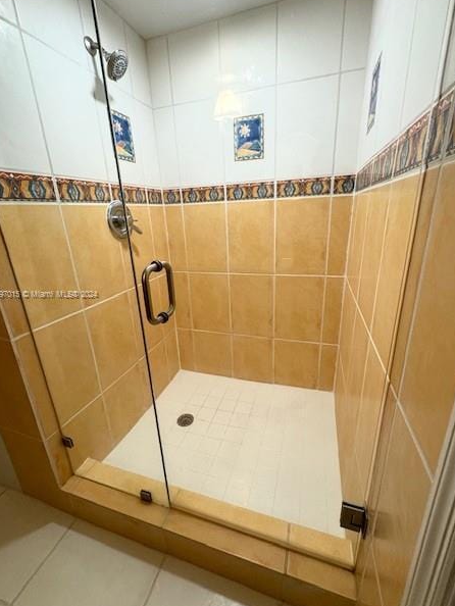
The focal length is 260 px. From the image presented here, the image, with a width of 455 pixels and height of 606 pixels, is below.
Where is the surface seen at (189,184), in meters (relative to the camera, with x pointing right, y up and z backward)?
(-0.21, 0.65, -1.37)

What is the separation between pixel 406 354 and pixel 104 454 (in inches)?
51.3

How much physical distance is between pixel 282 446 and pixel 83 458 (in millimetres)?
870

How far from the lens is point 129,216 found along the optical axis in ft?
3.94

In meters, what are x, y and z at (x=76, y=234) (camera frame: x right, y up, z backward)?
(-0.58, 0.27, -0.97)

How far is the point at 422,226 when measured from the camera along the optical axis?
0.43m

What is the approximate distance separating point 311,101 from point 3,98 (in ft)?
3.67

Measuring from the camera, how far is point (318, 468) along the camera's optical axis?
1128mm

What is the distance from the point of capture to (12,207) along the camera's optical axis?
2.48ft

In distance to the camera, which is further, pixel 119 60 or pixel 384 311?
pixel 119 60

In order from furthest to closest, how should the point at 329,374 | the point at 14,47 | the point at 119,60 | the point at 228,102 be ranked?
the point at 329,374 > the point at 228,102 > the point at 119,60 > the point at 14,47

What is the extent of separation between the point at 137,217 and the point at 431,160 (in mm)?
1189

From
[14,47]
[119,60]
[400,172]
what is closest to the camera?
[400,172]

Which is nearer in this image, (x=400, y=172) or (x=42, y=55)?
(x=400, y=172)

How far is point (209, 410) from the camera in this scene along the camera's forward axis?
4.81 ft

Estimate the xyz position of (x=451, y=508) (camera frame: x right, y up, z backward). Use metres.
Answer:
(0.25, -0.23, -0.30)

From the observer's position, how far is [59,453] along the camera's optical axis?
0.99 metres

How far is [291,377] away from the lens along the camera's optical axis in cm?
158

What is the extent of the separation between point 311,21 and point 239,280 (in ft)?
3.75

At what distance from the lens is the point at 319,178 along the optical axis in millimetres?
1187

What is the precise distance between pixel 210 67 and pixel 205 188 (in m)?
0.52

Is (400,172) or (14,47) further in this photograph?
(14,47)

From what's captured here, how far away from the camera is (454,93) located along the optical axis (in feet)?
1.13
